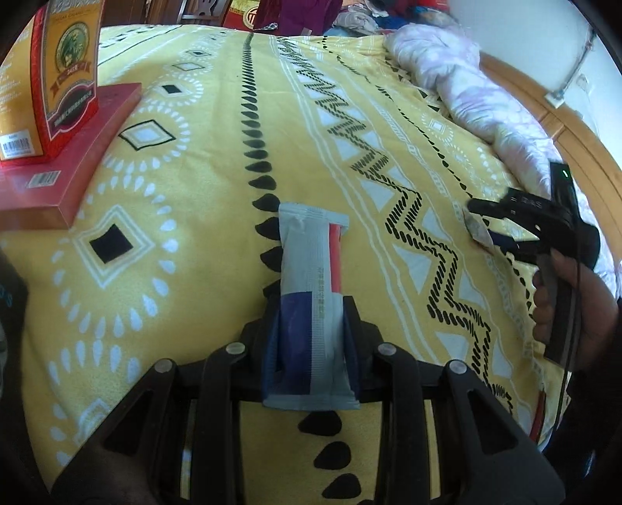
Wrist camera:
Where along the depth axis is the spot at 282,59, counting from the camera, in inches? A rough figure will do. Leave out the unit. 16
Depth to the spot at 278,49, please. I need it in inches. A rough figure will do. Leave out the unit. 19
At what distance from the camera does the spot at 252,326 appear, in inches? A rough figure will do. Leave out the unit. 4
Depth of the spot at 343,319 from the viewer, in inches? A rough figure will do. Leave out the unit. 4
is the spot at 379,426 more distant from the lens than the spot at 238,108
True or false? False.
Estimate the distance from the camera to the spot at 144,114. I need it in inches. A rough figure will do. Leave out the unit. 6
